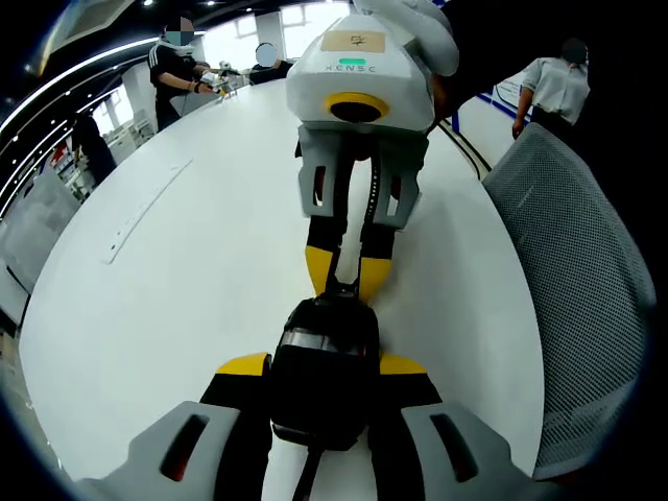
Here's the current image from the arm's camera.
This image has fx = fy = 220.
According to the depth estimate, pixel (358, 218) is 243 mm from the camera.
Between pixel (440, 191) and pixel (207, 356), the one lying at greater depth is pixel (440, 191).
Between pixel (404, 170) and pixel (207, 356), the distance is 208 mm.
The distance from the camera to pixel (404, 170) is 127 mm.
